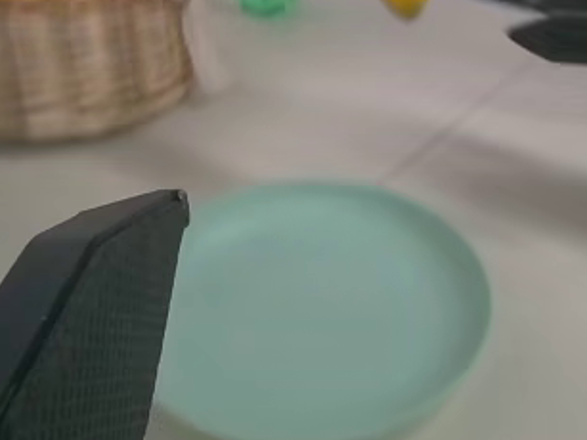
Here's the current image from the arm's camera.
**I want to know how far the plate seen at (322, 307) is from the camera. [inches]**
It's 15.9 in away.

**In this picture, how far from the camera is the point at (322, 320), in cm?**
Around 39.7 cm.

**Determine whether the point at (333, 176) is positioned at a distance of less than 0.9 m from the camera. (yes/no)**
Yes

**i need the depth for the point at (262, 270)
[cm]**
42.8 cm.

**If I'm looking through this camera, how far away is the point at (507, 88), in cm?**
Looks like 59.7 cm.

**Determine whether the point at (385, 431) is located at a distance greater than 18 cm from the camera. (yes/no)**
Yes

